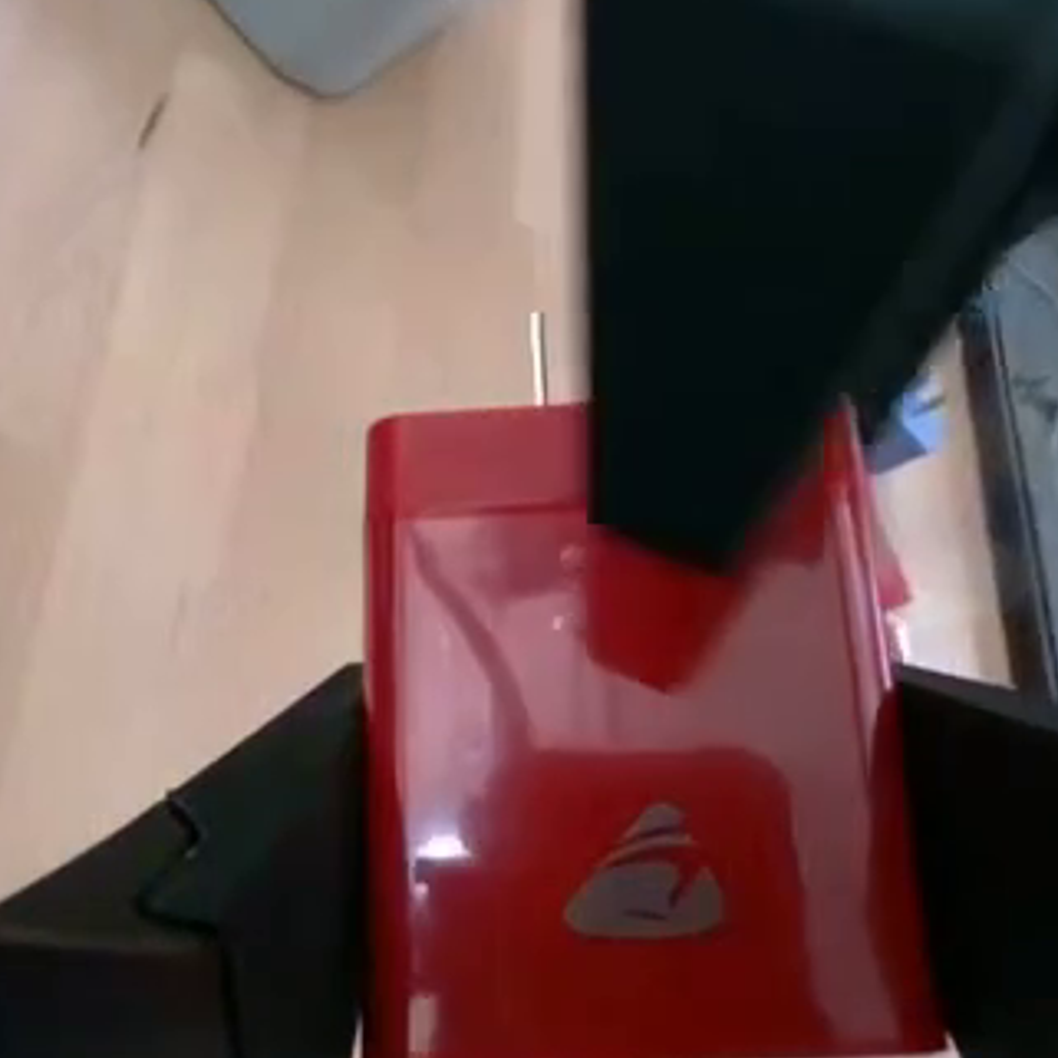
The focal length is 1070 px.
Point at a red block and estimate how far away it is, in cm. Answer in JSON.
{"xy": [641, 884], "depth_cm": 8.7}
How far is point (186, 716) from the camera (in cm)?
29.5
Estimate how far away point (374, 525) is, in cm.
9.6
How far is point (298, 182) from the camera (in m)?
0.38
